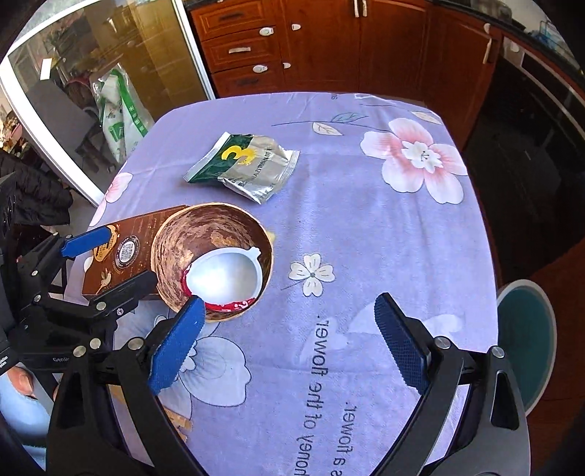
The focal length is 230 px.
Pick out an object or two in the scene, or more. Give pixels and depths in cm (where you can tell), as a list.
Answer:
- desk (366, 220): 21.7 cm
- bowl (205, 234): 19.8 cm
- bin (527, 341)
- white cup (223, 276): 18.7 cm

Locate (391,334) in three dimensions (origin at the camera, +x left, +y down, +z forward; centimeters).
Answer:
(-4.6, 4.5, 8.9)

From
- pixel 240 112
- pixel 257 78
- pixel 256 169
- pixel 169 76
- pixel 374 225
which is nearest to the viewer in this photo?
pixel 374 225

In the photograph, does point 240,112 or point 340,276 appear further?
point 240,112

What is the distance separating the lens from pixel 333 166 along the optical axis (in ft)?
0.840

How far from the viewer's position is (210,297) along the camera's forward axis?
0.177 m

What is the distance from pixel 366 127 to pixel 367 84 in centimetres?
102.3

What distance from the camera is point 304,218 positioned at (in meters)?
0.226

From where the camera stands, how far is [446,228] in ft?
0.660

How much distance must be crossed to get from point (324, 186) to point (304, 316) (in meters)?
0.140

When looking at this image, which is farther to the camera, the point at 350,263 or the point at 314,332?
the point at 350,263

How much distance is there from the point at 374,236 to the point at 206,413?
23.2cm

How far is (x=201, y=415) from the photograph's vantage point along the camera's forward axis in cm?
14.3

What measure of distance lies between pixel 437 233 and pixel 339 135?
181mm

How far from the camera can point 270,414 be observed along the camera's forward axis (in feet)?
0.468

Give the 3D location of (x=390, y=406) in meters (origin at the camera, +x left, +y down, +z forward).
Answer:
(-0.083, 0.142, 0.133)

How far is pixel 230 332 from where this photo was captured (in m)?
0.181

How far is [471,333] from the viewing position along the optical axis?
147 mm
